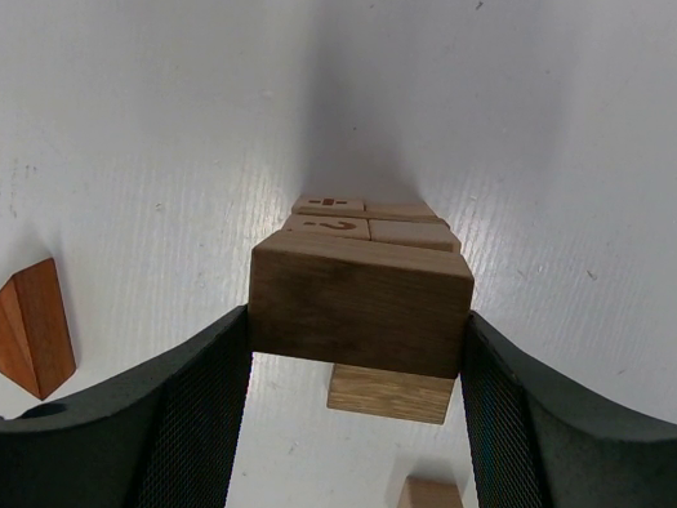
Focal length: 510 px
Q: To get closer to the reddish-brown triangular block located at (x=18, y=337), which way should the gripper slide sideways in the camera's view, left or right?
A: left
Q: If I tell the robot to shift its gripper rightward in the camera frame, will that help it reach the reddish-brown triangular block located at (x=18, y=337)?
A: no
